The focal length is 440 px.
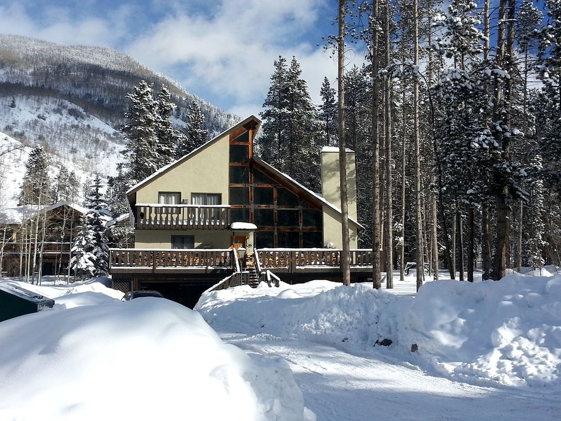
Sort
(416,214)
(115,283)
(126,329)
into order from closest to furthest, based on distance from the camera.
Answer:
(126,329) < (416,214) < (115,283)

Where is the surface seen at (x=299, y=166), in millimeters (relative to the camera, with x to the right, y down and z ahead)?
(1577, -3644, 36125)

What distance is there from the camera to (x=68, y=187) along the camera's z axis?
227 ft

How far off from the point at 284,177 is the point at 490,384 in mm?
19782

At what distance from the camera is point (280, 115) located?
35312 mm

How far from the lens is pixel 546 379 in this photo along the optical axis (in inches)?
255

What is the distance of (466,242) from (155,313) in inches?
1586

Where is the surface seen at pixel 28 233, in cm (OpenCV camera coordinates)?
(-2117, 194, 3672)

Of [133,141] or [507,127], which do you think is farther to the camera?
[133,141]

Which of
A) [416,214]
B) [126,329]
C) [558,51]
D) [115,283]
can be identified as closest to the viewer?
[126,329]

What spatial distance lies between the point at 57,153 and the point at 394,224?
106 feet

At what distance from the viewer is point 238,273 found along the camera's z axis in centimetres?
1955

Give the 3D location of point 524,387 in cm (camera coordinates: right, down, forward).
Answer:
(360, 261, 644)

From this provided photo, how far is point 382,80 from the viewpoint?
59.4ft

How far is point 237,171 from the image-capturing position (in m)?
26.2

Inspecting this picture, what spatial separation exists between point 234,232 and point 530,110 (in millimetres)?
15761

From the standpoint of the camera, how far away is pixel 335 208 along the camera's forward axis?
83.3ft

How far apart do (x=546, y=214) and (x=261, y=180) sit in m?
21.9

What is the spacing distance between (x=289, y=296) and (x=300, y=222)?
477 inches

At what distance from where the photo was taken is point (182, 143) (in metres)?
41.9

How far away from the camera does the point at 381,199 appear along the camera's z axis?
104 feet

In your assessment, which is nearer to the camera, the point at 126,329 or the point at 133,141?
the point at 126,329

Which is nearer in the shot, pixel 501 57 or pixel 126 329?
pixel 126 329
